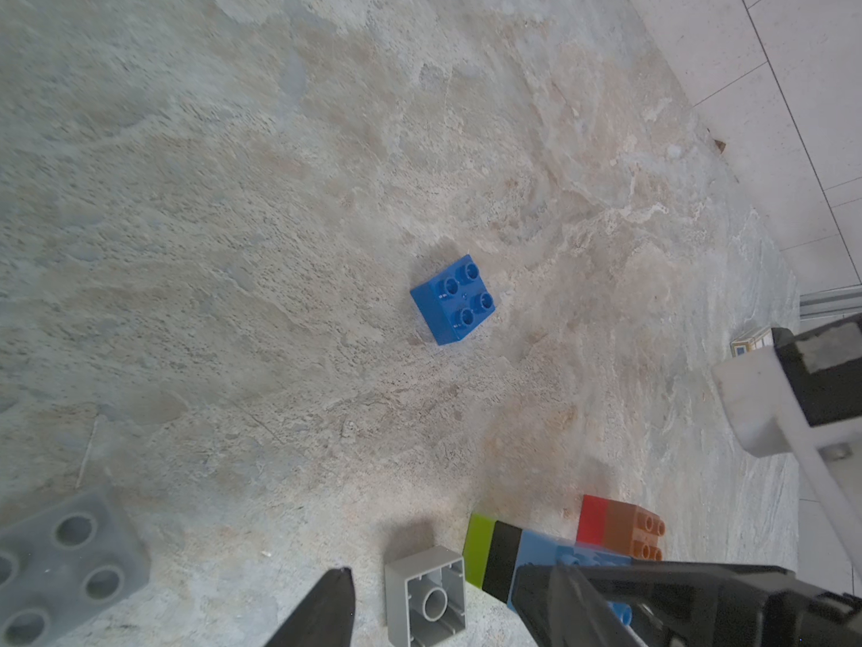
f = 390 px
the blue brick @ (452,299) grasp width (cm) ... 3.5
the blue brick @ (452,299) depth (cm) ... 18.9
